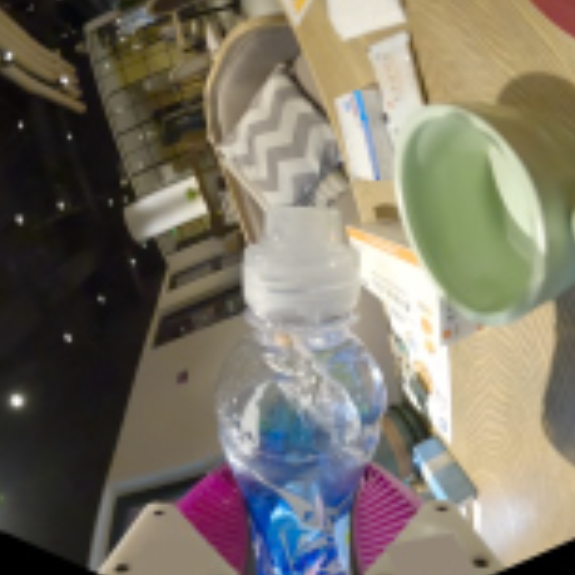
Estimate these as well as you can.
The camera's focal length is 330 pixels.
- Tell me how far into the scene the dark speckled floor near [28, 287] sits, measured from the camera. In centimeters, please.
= 251.7
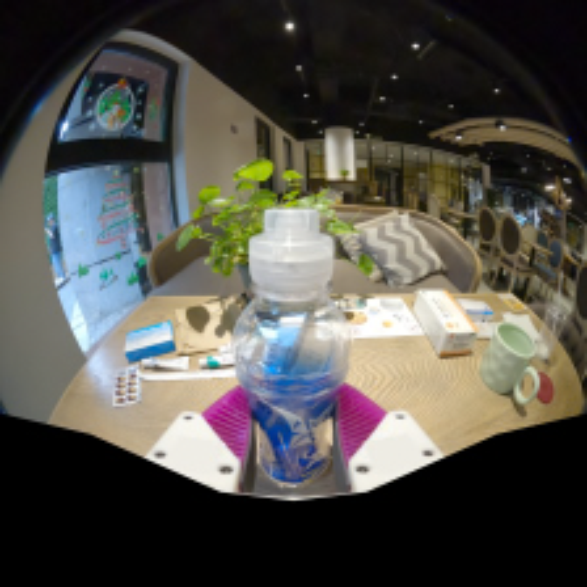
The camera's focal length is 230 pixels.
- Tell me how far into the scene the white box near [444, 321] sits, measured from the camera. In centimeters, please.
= 32.8
